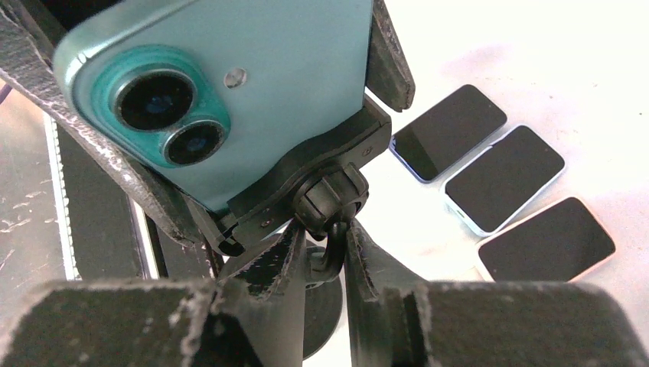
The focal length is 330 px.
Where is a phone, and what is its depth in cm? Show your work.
Location: (440, 137)
Opposite edges: (430, 109), (465, 154)
Size in the image = sqrt((465 - 430)^2 + (154 - 109)^2) = 57 px
True size ≈ 7.0 cm
Distance from the camera = focal length * true size / size in the image = 330 * 7.0 / 57 = 40.5 cm
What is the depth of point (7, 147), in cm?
35.8
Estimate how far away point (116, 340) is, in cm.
3.1
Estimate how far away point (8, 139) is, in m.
0.362
